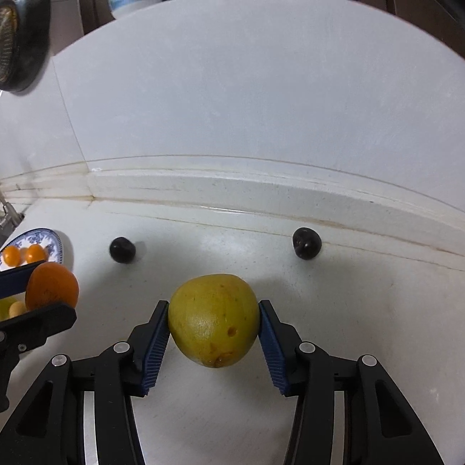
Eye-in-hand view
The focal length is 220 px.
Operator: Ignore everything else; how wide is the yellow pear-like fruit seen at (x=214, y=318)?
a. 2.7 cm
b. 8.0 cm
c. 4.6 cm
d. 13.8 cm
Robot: c
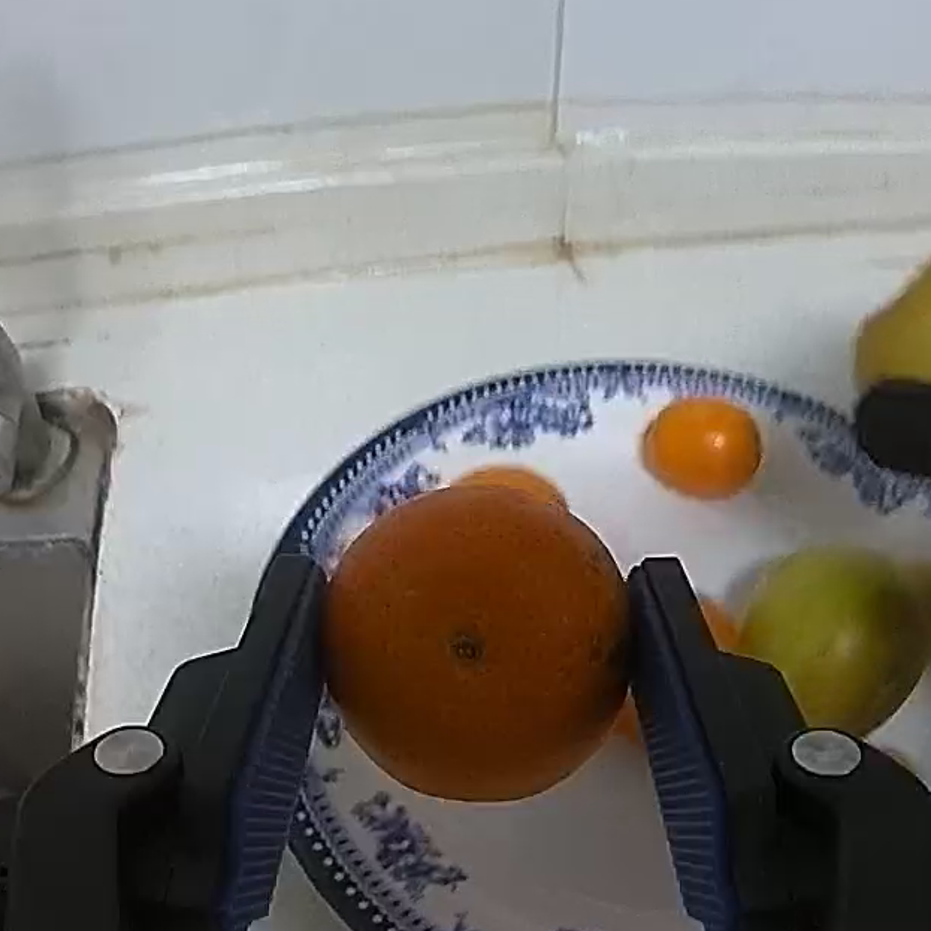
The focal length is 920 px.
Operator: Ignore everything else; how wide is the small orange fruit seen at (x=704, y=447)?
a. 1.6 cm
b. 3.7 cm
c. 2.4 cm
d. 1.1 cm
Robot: b
